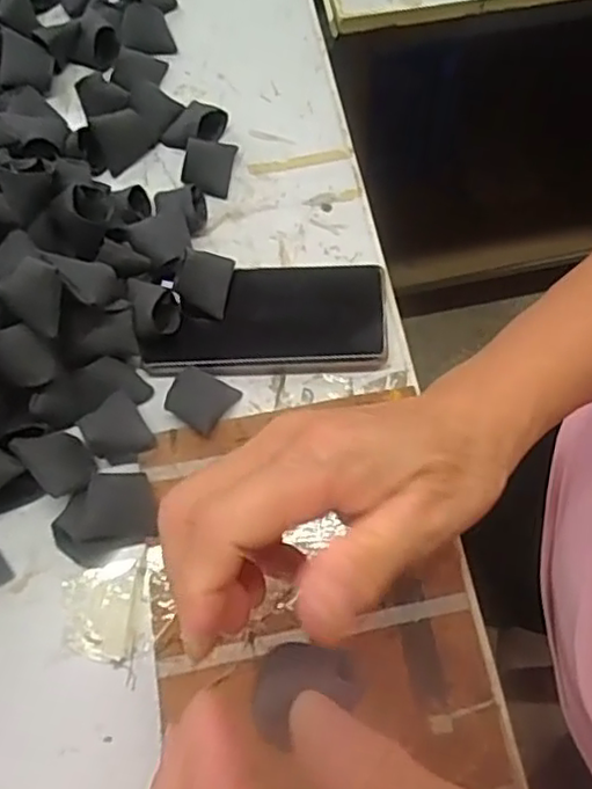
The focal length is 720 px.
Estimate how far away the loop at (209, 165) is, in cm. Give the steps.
Edge pixels: (215, 141), (204, 193)
Real size: about 3.9 cm
Apparent size = sqrt((215 - 204)^2 + (193 - 141)^2) = 53 px
Depth = focal length * real size / apparent size = 720 * 3.9 / 53 = 53.0 cm
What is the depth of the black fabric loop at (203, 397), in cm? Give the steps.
Edge pixels: (174, 377), (226, 413)
Real size: about 4.0 cm
Apparent size = sqrt((226 - 174)^2 + (413 - 377)^2) = 63 px
Depth = focal length * real size / apparent size = 720 * 4.0 / 63 = 45.7 cm
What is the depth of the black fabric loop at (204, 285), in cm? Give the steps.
Edge pixels: (213, 253), (197, 314)
Real size: about 4.1 cm
Apparent size = sqrt((213 - 197)^2 + (314 - 253)^2) = 63 px
Depth = focal length * real size / apparent size = 720 * 4.1 / 63 = 46.9 cm
